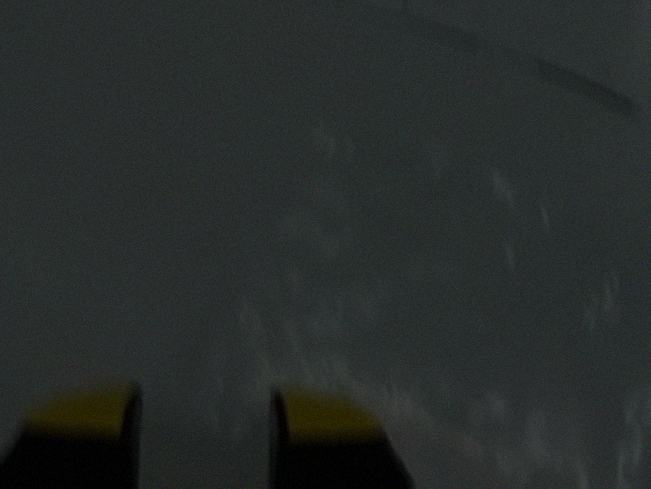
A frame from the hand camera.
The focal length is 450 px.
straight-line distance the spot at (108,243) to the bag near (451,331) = 0.145 meters
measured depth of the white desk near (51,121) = 0.207 meters
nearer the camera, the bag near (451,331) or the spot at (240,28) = the bag near (451,331)
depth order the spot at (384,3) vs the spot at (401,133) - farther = the spot at (384,3)
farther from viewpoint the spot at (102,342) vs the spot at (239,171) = the spot at (239,171)
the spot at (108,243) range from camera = 0.168 meters
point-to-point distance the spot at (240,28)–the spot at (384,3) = 0.147 meters
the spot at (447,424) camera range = 0.150 meters
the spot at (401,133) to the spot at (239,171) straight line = 0.096 meters
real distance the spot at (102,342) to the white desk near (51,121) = 0.142 meters
